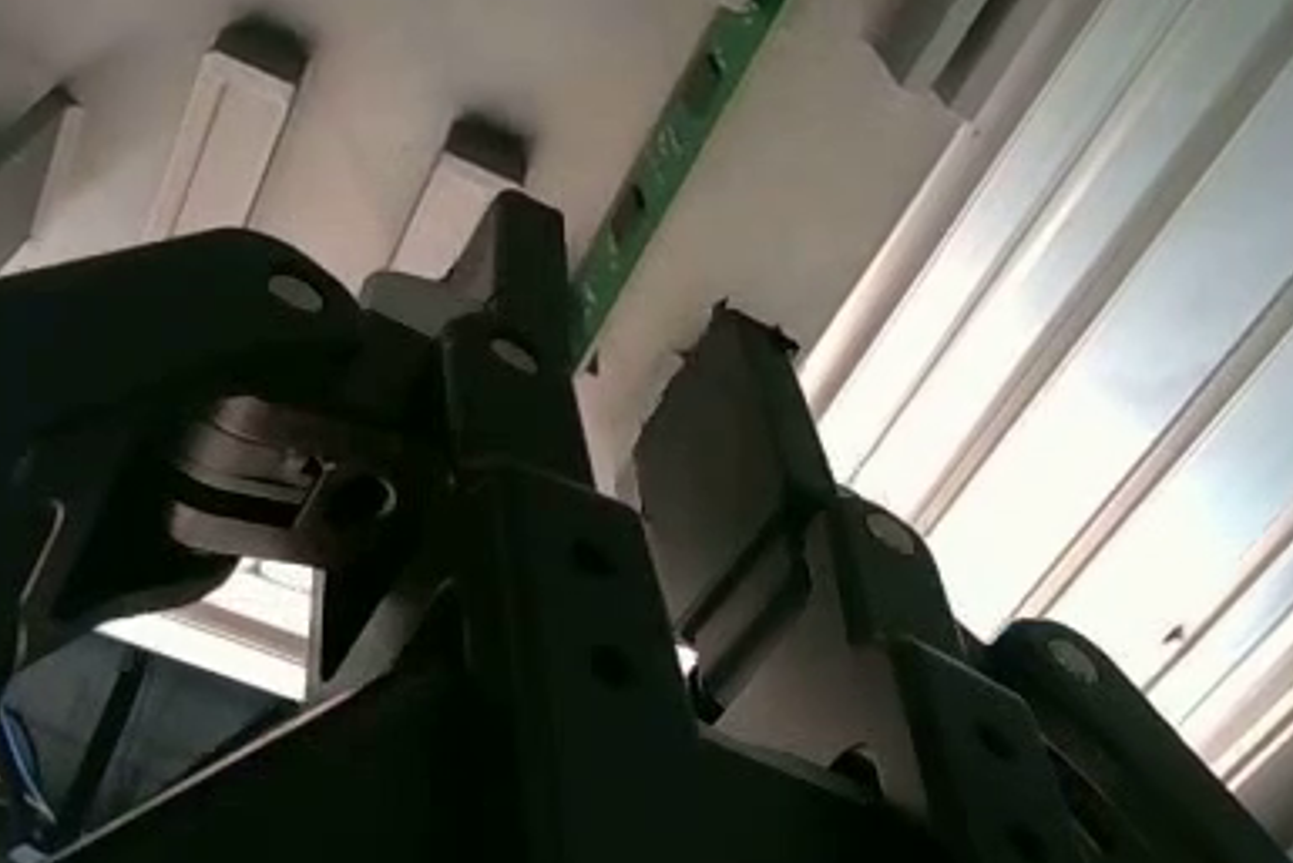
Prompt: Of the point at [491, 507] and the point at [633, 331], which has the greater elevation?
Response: the point at [491, 507]

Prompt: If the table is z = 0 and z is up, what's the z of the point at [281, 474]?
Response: 6.3 inches

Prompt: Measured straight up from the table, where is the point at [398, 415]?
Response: 6.2 inches

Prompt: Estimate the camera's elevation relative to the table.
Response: 9.9 inches

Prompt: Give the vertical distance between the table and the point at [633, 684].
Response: 7.5 inches

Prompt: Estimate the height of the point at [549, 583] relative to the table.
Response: 7.2 inches

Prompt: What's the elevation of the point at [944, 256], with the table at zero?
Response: 0.0 inches

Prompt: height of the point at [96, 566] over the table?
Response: 6.9 inches

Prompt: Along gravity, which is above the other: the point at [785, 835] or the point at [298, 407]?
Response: the point at [785, 835]

